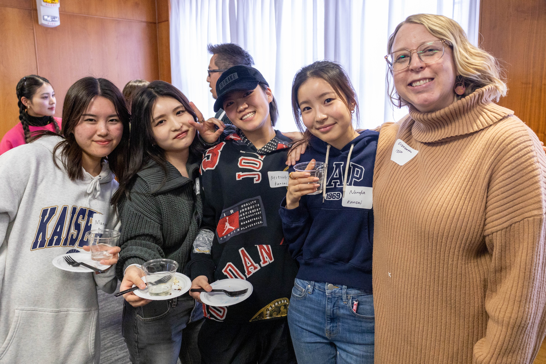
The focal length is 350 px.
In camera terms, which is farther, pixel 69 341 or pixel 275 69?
pixel 275 69

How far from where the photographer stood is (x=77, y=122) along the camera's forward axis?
1.71 m

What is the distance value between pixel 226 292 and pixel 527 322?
101cm

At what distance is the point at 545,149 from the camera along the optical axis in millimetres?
1477

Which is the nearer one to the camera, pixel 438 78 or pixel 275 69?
pixel 438 78

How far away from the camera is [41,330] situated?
1.62 meters

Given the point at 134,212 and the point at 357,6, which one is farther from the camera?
the point at 357,6

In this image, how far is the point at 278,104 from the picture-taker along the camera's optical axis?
477cm

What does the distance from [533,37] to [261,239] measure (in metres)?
2.58

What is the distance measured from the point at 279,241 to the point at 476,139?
0.91 metres

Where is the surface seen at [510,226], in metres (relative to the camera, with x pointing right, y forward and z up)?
(0.68, 1.01, -0.13)

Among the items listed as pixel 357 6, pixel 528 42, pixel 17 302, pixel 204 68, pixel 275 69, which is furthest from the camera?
pixel 204 68

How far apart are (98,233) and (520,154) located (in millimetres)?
1619

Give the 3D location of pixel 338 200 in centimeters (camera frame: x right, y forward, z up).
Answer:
(28, 149, -8)

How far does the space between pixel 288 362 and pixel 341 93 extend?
4.22 ft

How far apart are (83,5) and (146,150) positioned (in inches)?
211

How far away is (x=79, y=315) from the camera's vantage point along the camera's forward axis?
170 cm

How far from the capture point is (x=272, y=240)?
1.65 meters

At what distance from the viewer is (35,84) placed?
407 cm

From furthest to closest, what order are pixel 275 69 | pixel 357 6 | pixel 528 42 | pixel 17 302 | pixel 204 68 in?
pixel 204 68 → pixel 275 69 → pixel 357 6 → pixel 528 42 → pixel 17 302

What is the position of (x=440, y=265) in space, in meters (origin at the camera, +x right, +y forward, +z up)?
(0.54, 1.15, -0.27)

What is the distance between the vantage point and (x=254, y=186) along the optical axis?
1682 mm

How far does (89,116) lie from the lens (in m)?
1.72
